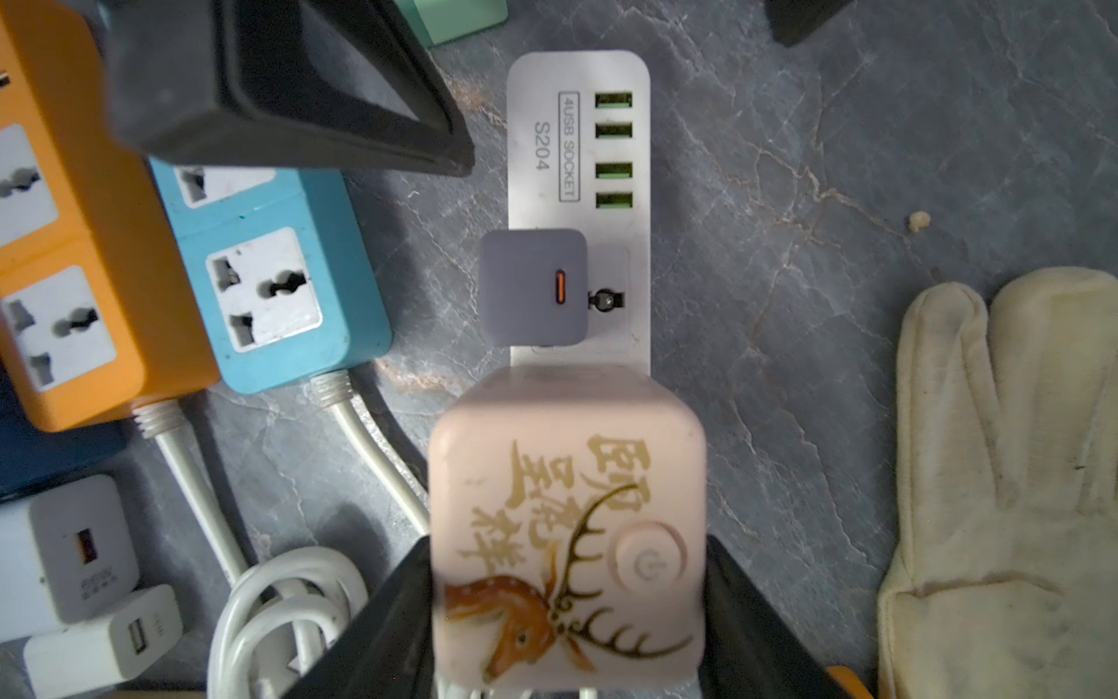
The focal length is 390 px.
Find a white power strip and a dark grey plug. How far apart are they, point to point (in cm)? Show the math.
White power strip: pixel (580, 156), depth ≈ 13.5 cm
Dark grey plug: pixel (533, 282), depth ≈ 11.0 cm
Offset across the image ≈ 4.7 cm
Depth offset = 13.5 - 11.0 = 2.5 cm
Total distance = √(offset across the image² + depth offset²) = √(4.7² + 2.5²) = 5.3 cm
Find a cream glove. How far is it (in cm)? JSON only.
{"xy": [999, 588], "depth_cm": 15.9}
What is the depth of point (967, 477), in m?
0.15
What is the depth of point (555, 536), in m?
0.07
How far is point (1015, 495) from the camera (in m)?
0.16
